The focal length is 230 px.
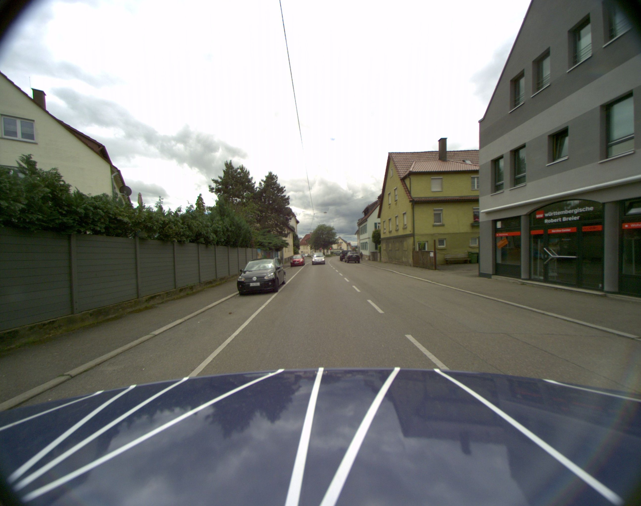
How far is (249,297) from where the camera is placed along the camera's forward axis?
9.34m

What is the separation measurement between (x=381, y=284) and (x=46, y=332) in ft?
35.5

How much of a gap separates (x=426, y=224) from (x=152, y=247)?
19.6 metres

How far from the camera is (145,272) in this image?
716cm

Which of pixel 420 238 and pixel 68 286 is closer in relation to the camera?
pixel 68 286

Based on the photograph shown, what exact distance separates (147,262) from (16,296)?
322 cm

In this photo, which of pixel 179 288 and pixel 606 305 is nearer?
pixel 606 305

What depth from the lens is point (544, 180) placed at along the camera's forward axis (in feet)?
27.4

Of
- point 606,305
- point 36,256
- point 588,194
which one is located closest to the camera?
point 36,256

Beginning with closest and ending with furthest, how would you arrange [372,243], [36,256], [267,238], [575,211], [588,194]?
[36,256]
[588,194]
[575,211]
[267,238]
[372,243]

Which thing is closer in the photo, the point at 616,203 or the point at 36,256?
the point at 36,256

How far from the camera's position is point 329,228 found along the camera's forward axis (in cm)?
7186

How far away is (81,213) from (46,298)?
72.8 inches

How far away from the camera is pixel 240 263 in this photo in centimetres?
1614

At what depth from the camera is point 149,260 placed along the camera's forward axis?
7364mm

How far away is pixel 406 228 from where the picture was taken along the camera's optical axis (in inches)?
834

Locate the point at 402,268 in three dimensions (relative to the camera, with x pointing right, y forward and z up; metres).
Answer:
(6.99, 19.57, -1.16)

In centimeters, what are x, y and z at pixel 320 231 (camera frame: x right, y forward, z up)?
(-28, 6995, 735)

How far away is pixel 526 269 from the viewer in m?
9.27

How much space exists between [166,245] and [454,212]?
836 inches

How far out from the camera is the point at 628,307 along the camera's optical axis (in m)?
6.11

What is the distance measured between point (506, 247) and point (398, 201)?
546 inches

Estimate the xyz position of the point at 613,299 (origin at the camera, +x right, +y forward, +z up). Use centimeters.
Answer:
(849, 656, -129)
